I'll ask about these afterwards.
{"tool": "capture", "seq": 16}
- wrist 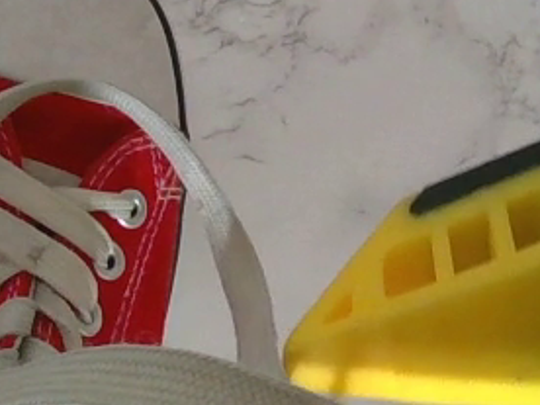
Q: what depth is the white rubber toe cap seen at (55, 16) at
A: 7.6 inches.
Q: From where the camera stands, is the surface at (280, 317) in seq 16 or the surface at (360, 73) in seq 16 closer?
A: The surface at (280, 317) in seq 16.
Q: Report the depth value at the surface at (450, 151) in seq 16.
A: 13.3 inches.
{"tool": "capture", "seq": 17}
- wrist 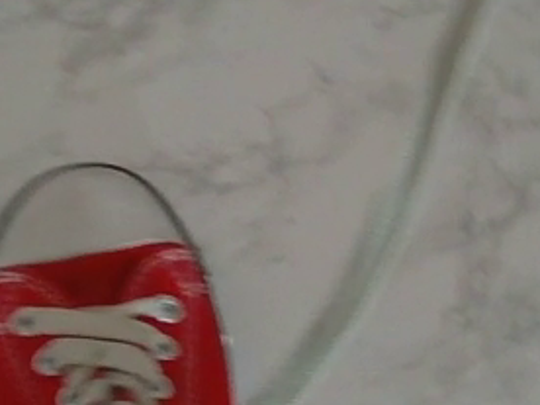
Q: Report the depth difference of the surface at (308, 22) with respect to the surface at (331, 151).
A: 3.2 inches.
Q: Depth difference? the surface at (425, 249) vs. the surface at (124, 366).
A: 4.9 inches.
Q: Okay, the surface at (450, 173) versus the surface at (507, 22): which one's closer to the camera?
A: The surface at (450, 173).
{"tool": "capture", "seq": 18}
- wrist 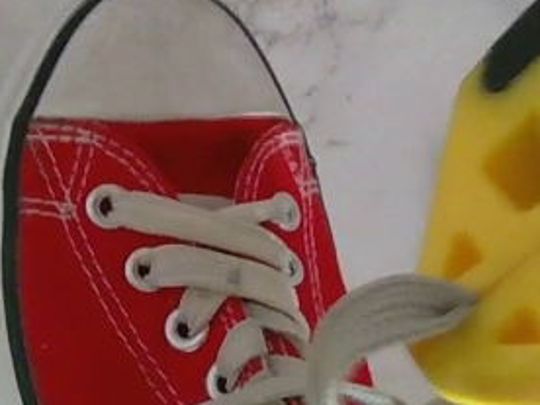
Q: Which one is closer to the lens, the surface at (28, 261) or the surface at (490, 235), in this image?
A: The surface at (490, 235).
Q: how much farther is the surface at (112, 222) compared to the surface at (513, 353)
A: 3.2 inches.
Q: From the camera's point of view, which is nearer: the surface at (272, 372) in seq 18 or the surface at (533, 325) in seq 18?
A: The surface at (533, 325) in seq 18.
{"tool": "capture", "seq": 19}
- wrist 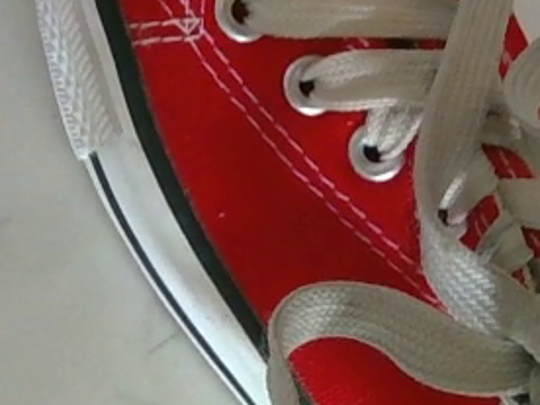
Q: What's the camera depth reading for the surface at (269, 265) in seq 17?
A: 12.7 inches.
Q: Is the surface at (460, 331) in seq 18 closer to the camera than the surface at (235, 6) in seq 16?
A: Yes.
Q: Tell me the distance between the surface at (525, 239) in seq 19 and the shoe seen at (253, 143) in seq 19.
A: 1.8 inches.
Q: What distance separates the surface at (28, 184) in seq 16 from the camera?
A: 6.9 inches.
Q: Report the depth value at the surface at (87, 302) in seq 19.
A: 5.5 inches.
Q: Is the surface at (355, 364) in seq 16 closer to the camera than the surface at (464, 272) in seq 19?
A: No.
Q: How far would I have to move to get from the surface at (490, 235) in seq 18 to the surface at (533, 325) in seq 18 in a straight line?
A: 0.5 inches.
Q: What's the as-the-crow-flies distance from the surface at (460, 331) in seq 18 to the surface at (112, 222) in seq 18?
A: 3.8 inches.
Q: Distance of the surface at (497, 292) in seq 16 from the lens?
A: 4.9 inches.
